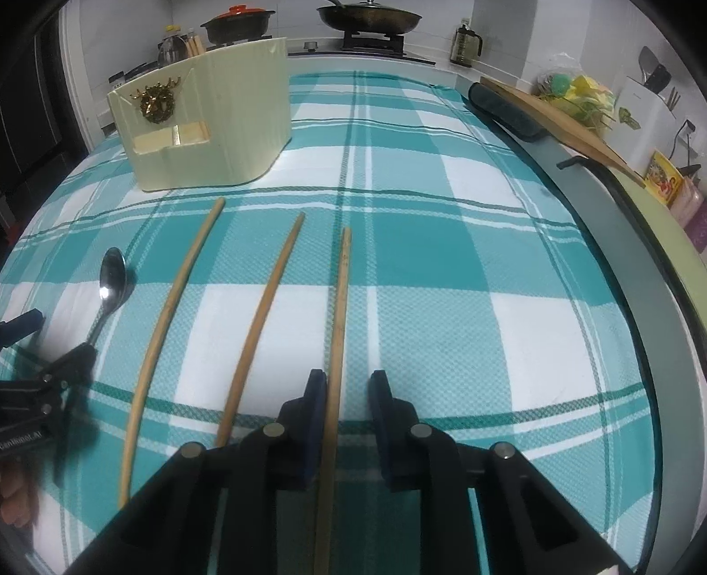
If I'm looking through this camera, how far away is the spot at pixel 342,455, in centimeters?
The spot at pixel 342,455 sits about 10.4 cm away.

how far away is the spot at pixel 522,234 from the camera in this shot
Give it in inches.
It's roughly 7.8 in from the lens.

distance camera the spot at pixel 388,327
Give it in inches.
Its depth is about 5.6 in.

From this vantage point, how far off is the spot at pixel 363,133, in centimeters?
It's roughly 28.3 cm from the lens.

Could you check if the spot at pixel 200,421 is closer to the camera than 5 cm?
No.

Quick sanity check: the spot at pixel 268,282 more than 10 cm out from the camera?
Yes.

